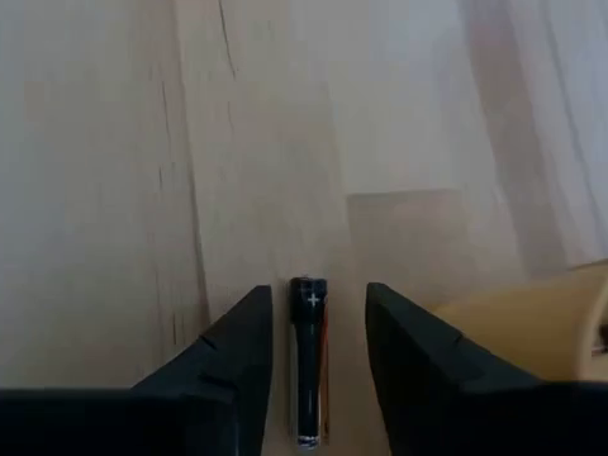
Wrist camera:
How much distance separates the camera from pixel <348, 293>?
4.9 inches
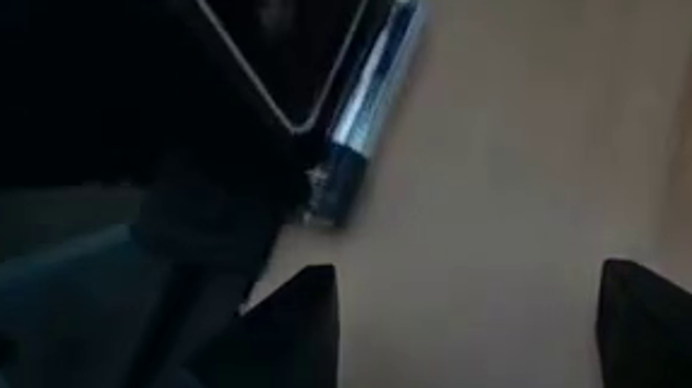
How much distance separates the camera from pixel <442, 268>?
4.7 inches
